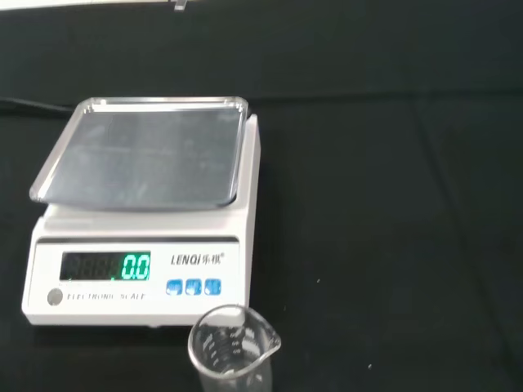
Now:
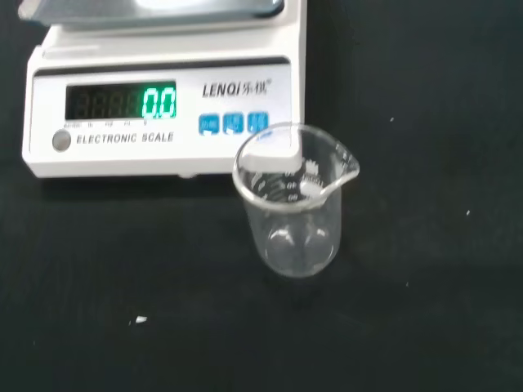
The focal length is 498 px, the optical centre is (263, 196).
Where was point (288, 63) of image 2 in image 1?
[237, 241]
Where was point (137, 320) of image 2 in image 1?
out of view
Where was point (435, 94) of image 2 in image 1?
[351, 260]
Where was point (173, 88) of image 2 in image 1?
[148, 256]
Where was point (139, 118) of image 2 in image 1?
[118, 280]
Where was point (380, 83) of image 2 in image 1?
[311, 249]
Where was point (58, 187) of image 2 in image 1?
[48, 333]
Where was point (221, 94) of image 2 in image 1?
[185, 263]
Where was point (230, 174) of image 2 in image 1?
[189, 325]
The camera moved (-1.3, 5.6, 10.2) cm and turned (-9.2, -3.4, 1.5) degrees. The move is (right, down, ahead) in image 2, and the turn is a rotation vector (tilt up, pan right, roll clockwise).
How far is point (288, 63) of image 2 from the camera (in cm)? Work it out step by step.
Same point in image 1: (237, 241)
Lens distortion: small
Corrected for the turn = (237, 241) rotated by (9.2, 3.4, -1.5) degrees = (267, 161)
Disparity in y = 161 - 63 = 98 px
Pixels from centre = 161 - 196 = -35 px
Depth = (focal length * move down - pixels from centre * move ahead) / disparity = (498 * 5.6 - (-35) * 10.2) / 98 = (2788.8 - (-357)) / 98 = 3145.8 / 98 = 32.1 cm
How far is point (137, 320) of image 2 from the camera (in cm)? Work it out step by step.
Same point in image 1: out of view, so can't triangulate
Depth by eye: about 28.0 cm
